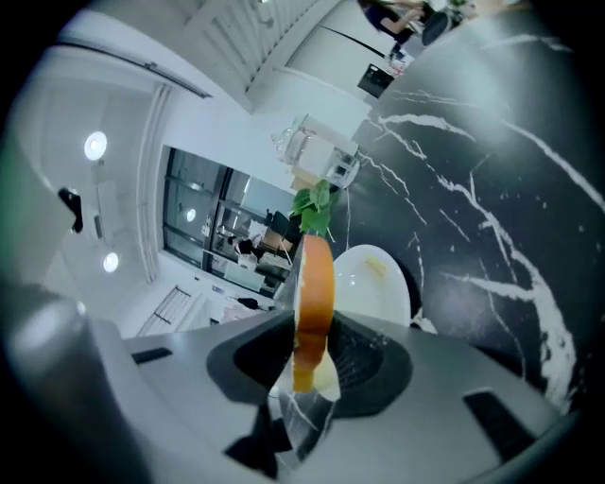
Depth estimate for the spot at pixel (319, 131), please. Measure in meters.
Approximately 0.305 m.
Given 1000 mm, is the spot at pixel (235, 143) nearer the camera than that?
nope
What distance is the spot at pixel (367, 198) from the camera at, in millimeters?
Somewhere near 204 mm.
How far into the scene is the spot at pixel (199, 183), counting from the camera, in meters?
Close to 3.001 m.
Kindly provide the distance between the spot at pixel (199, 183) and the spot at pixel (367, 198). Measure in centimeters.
roughly 420.5 cm
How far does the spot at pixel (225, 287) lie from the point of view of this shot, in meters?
3.911 m from the camera.
